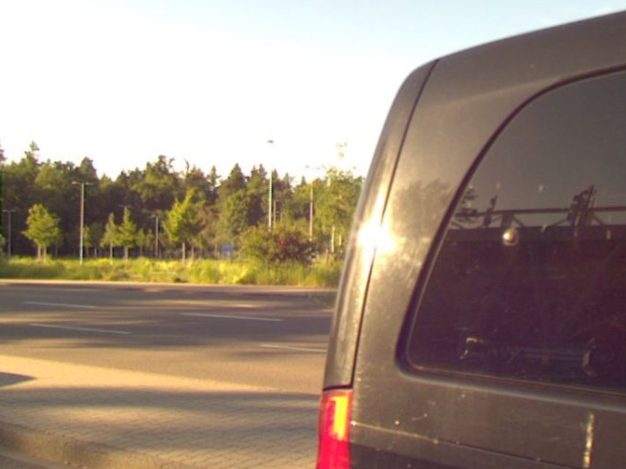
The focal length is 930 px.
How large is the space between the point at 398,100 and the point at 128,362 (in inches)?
404

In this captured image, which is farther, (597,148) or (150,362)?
(150,362)

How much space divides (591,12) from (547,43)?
8 cm

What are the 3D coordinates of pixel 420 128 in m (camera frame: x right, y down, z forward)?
(0.19, -0.18, 1.62)

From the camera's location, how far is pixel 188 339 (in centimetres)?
1474

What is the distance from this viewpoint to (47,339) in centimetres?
1478

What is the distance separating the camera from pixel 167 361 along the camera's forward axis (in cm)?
1164

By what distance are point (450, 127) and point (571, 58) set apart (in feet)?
0.91

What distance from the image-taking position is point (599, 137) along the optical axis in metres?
1.40

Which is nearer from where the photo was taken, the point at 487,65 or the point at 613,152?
the point at 613,152

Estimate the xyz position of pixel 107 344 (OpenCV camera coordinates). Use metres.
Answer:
(-3.08, 1.61, 13.91)

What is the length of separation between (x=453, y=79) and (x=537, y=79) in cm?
17

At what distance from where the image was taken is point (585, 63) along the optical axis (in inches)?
57.1

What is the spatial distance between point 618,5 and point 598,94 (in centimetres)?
14

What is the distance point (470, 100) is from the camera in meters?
1.58

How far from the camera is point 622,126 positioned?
1481 millimetres

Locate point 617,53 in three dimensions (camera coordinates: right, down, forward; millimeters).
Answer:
(469, -272, 1440)

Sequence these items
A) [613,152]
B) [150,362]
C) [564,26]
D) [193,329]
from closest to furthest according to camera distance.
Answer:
[613,152] → [564,26] → [150,362] → [193,329]

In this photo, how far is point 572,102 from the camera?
4.72ft

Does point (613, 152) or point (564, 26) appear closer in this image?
point (613, 152)

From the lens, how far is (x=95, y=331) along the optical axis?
641 inches

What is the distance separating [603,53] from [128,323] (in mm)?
17037

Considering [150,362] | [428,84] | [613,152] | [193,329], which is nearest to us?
[613,152]
